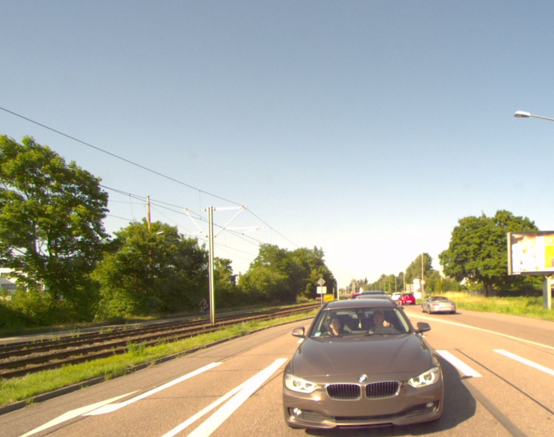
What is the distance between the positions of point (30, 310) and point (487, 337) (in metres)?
25.8

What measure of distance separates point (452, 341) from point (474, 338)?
101cm

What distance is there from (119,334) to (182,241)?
20.5 metres

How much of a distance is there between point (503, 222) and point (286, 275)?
40.3 meters

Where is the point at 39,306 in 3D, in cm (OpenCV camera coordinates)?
(-1426, 589, 2697)

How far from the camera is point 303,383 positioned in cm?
361

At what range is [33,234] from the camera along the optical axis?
28.0 meters

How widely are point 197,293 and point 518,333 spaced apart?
3532 centimetres

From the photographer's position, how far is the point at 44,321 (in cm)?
2613

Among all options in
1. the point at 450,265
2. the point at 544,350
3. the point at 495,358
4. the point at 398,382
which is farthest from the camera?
the point at 450,265

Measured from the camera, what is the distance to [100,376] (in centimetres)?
849

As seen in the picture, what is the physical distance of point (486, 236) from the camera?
5233 cm

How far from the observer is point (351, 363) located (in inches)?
152

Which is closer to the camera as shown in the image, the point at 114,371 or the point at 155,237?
the point at 114,371

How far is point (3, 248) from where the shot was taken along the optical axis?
2736cm

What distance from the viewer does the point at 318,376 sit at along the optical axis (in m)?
3.68

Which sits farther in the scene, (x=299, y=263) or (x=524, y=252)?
(x=299, y=263)

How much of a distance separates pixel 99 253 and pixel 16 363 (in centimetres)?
1870

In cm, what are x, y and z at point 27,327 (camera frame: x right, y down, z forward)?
(-1417, 675, 2530)

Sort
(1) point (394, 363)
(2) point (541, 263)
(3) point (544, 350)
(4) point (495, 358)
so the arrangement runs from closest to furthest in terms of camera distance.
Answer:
(1) point (394, 363)
(4) point (495, 358)
(3) point (544, 350)
(2) point (541, 263)

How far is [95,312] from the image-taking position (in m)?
29.9

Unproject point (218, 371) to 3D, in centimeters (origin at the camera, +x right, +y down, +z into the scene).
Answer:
(-131, 359, 875)

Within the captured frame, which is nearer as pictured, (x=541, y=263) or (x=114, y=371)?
(x=114, y=371)
